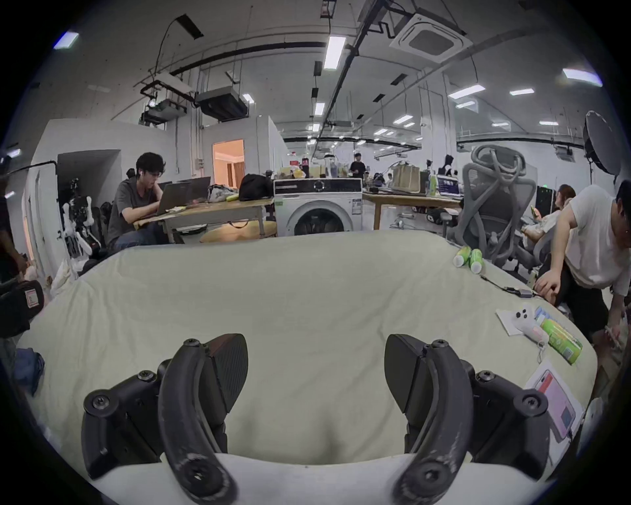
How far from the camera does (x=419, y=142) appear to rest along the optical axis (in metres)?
6.268

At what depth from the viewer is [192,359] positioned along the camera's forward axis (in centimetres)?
6.3

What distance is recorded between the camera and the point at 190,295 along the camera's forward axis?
0.428m

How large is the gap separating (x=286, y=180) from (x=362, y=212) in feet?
1.828

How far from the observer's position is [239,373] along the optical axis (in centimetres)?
9.3

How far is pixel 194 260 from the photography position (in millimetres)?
661

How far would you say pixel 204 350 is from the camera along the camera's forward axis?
0.238 feet

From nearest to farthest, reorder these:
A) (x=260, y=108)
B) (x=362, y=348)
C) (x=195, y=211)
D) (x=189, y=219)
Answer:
1. (x=362, y=348)
2. (x=195, y=211)
3. (x=189, y=219)
4. (x=260, y=108)

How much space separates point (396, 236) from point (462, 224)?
1.591 ft

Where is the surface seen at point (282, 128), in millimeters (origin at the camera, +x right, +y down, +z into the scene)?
(-1392, -5201, 6606)

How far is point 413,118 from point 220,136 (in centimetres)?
700.7

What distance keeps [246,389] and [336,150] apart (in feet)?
27.317

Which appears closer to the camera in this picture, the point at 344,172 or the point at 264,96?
the point at 344,172

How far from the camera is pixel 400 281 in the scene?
473 millimetres

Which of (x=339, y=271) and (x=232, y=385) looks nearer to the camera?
(x=232, y=385)

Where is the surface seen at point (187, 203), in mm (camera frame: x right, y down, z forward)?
(-930, -361, 1119)

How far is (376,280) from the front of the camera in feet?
1.600

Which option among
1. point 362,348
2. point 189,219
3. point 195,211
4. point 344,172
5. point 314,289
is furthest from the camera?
point 344,172

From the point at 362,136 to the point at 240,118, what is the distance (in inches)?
201.54

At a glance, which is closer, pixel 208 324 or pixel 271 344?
pixel 271 344

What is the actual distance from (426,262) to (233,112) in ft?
20.354

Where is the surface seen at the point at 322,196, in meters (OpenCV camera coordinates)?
(0.043, -0.362, 1.173)

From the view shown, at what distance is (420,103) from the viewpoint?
4433mm
